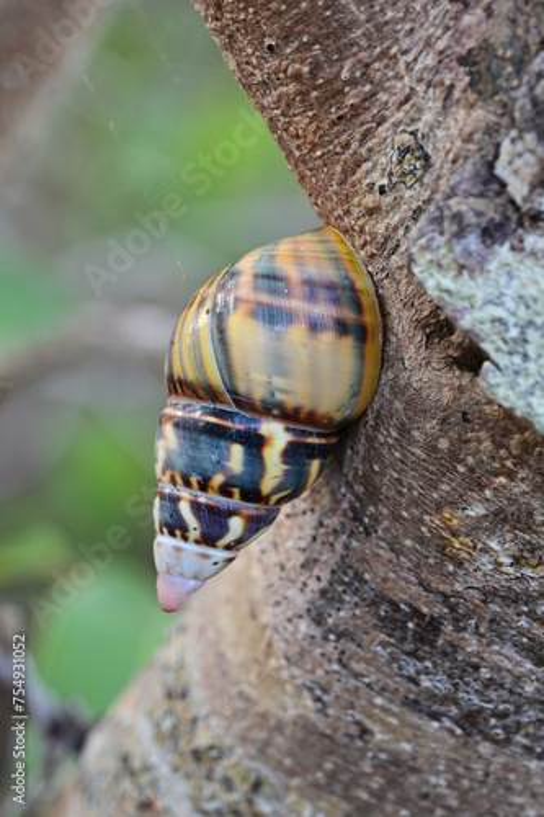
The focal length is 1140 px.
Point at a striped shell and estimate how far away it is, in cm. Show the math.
Pixel: (258, 397)
Edge pixels: (164, 607), (334, 231)
Span in pixels = sqrt((334 - 164)**2 + (607 - 231)**2) = 413 px
Actual span ~ 4.8 cm
Distance from the camera = focal length * actual span / span in pixels = 1140 * 4.8 / 413 = 13.2 cm
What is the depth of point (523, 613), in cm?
12.5
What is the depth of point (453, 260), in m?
0.114
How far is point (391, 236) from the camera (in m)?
0.121
